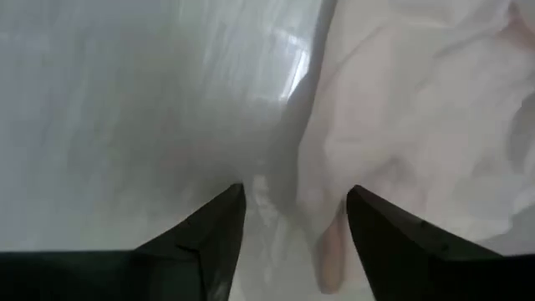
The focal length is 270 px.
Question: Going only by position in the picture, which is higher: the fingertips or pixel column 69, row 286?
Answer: the fingertips

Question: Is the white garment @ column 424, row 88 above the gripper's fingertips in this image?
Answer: yes

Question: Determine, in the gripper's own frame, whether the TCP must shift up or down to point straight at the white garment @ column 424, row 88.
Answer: up

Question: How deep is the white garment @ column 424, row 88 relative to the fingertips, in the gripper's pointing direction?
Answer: 1.6cm

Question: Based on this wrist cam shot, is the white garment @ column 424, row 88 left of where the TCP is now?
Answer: no

